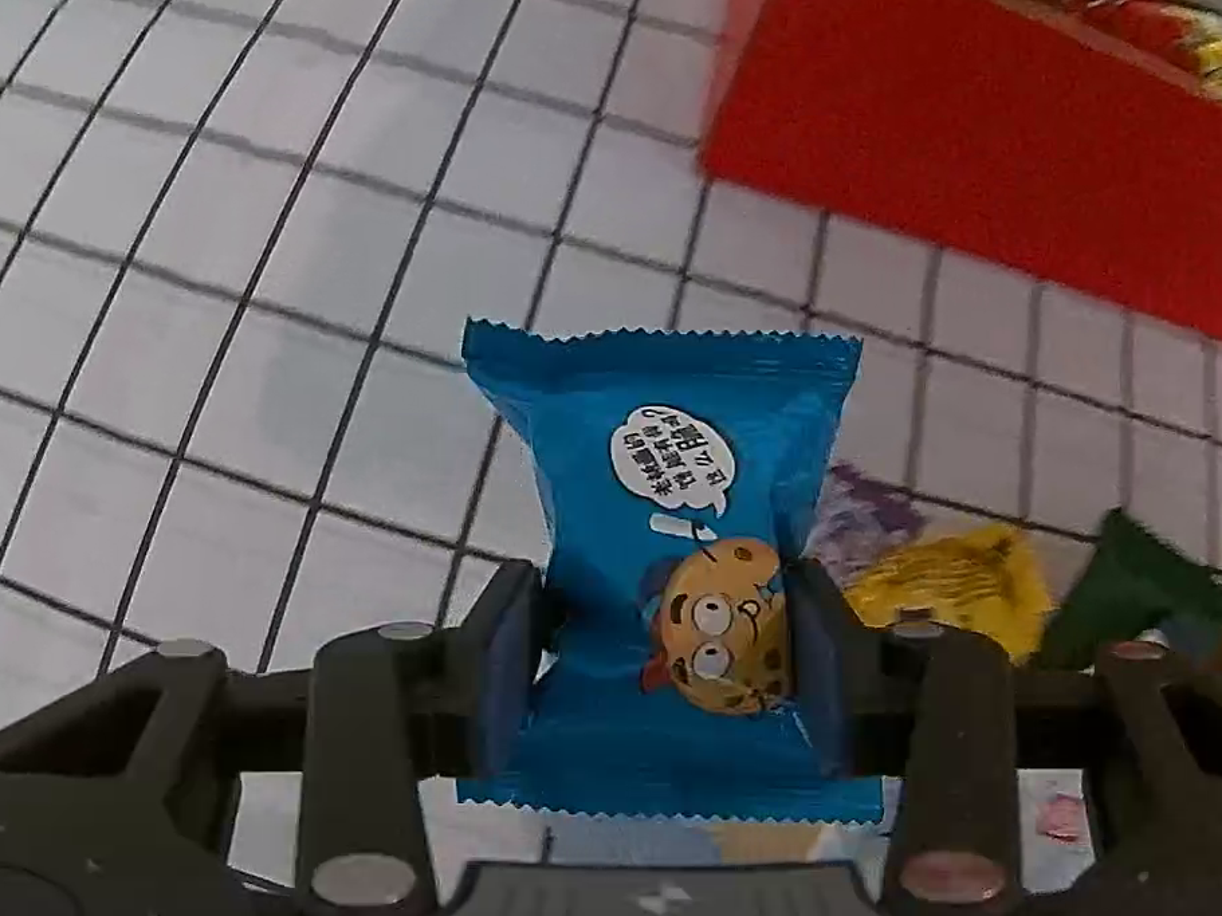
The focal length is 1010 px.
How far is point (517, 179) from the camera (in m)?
0.29
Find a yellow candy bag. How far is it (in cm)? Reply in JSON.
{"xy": [979, 578], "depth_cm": 23.5}
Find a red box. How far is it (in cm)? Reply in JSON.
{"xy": [883, 89], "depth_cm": 25.2}
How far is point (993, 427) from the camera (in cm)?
29.2
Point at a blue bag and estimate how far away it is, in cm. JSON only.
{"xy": [682, 452], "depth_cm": 14.0}
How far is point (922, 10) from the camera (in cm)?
22.3
